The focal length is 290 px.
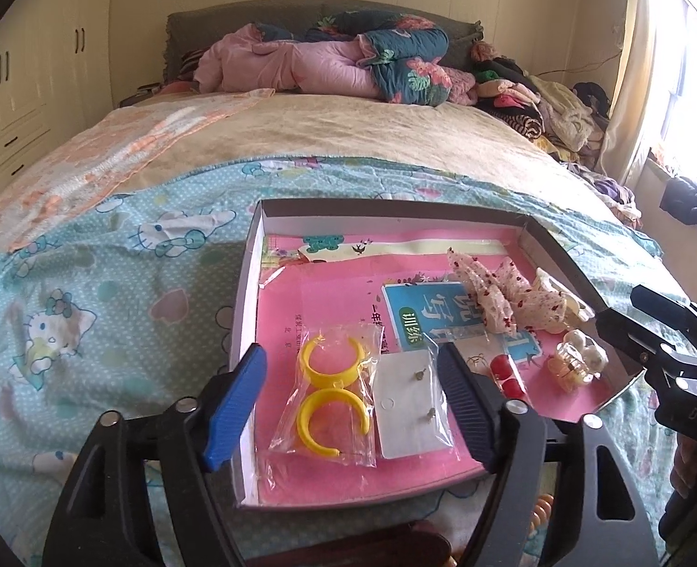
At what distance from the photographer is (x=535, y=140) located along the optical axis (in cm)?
119.6

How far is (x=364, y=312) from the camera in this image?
0.671 ft

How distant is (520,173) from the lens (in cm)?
53.3

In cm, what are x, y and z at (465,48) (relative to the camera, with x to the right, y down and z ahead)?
(76.8, -153.7, 130.8)

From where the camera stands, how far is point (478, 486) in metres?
0.119

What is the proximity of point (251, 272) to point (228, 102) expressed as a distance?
907 mm

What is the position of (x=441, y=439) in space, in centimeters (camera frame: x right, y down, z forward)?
(5.0, 8.4, 13.3)

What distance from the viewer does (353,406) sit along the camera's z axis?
0.461 ft

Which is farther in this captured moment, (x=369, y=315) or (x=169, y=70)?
(x=169, y=70)

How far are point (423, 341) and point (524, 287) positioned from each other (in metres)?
0.096

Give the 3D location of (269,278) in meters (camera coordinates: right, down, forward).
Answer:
(-0.061, -0.004, 0.219)

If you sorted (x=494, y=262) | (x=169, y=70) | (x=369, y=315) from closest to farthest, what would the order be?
1. (x=369, y=315)
2. (x=494, y=262)
3. (x=169, y=70)

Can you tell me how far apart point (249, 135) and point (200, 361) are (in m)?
0.454

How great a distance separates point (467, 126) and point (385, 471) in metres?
0.986

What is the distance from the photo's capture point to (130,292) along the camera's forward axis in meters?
0.190

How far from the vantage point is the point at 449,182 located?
392mm

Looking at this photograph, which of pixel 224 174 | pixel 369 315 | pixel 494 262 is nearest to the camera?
pixel 369 315

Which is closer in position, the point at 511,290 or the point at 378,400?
the point at 378,400

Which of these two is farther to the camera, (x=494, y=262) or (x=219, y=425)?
(x=494, y=262)

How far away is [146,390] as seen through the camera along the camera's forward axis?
0.132m

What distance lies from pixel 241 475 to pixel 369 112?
2.771 ft

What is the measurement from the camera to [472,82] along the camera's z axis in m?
1.248

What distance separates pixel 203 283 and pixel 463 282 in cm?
20.5
